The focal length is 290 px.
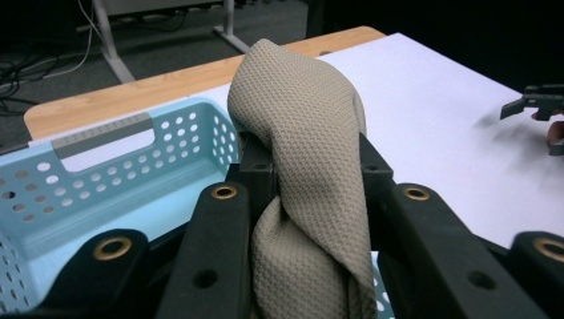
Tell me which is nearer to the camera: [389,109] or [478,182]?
[478,182]

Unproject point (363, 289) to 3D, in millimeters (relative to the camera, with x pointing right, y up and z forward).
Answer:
(21, -33, 73)

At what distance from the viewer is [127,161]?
28.5cm

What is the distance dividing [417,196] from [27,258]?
1.042 ft

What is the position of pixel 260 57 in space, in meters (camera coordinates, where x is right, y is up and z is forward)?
(-0.007, 0.034, 0.096)

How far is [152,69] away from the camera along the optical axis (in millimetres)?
1639

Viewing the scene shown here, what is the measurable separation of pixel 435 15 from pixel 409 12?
4.83 inches

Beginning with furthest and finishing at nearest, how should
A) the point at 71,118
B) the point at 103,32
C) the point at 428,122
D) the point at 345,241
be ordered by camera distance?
1. the point at 103,32
2. the point at 428,122
3. the point at 71,118
4. the point at 345,241

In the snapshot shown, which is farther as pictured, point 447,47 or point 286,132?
point 447,47

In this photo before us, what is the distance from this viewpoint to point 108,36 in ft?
4.953

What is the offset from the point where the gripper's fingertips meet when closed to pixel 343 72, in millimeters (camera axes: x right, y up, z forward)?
(111, 173, 453)

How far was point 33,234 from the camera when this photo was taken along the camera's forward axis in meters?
0.261

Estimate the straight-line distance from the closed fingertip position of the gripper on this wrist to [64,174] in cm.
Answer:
24.4

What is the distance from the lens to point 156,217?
295 mm

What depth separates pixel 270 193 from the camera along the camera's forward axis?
8.4cm

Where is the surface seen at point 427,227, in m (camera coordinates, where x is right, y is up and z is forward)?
(0.032, -0.015, 0.063)

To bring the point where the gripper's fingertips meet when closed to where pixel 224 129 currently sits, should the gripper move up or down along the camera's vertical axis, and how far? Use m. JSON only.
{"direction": "up", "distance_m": 0.033}

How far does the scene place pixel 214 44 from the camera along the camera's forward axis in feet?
6.391

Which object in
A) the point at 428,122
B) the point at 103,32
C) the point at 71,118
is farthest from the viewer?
the point at 103,32

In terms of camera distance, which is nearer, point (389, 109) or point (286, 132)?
point (286, 132)

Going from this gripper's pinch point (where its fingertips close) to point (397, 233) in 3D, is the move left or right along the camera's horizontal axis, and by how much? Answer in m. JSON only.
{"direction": "right", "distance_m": 0.019}

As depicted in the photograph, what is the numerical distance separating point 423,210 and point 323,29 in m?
1.732

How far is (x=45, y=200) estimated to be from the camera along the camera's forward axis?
254 millimetres

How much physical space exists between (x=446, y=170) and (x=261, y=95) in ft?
1.339

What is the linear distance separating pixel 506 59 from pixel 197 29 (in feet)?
6.102

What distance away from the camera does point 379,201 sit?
0.085 metres

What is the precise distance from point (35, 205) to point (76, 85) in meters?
1.538
